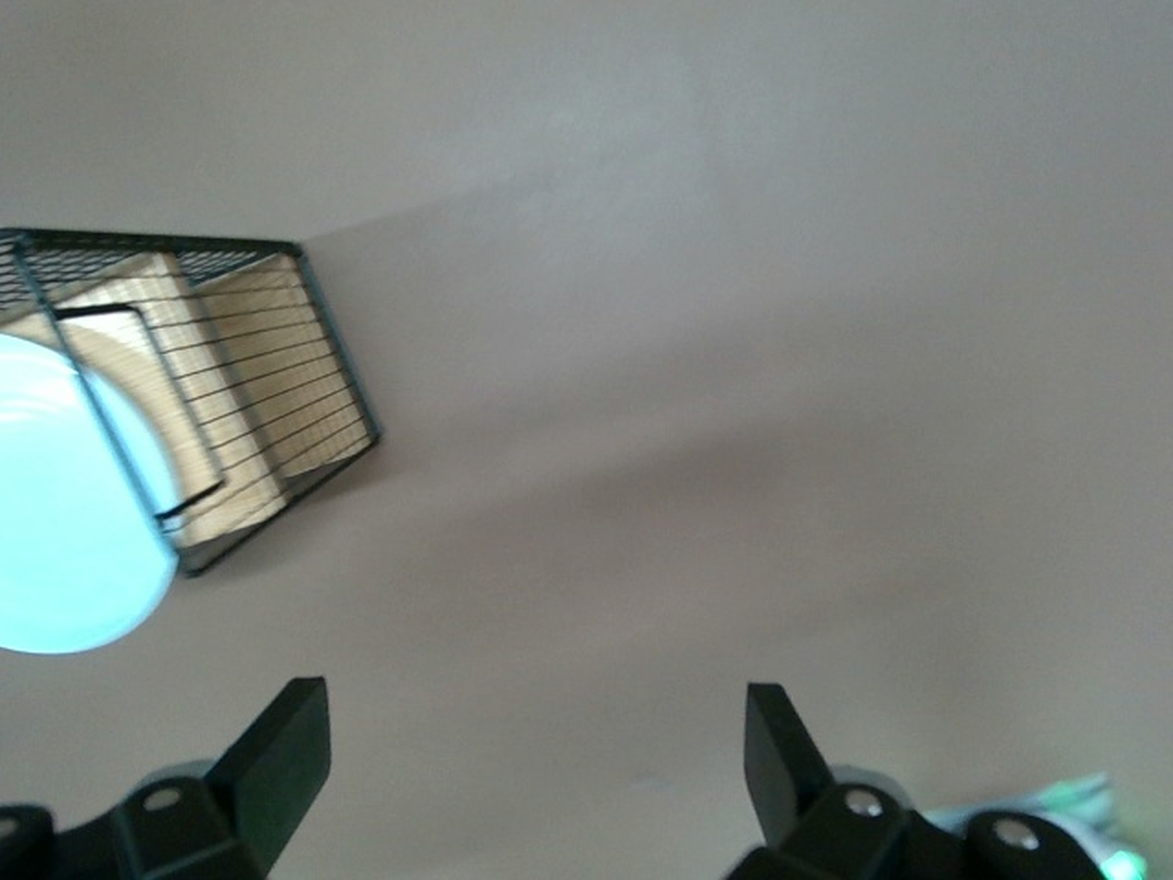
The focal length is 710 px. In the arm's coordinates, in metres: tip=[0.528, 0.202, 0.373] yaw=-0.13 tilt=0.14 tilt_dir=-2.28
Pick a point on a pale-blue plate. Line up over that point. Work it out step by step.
Pale-blue plate: at (57, 532)
Going straight down, the gripper lands at: (610, 405)
Gap right in the picture ≈ -0.303 m
Gap up in the picture ≈ -0.040 m
Picture right, in the arm's axes = (cos(yaw), sin(yaw)) = (cos(-0.13), sin(-0.13)) = (0.992, -0.130)
Picture up, in the arm's axes = (-sin(yaw), cos(yaw)) = (0.130, 0.992)
Move = gap right × picture right + gap up × picture up = -0.303 × (0.992, -0.130) + (-0.040) × (0.130, 0.992) = (-0.306, 0.000) m
New position = tip + move = (0.528, 0.202) + (-0.306, 0.000) = (0.222, 0.202) m
Distance to move = √((-0.306)² + 0.000²) = 0.306 m
Lined up before the move (within 0.02 m)? 0.306 ≥ 0.02, so no
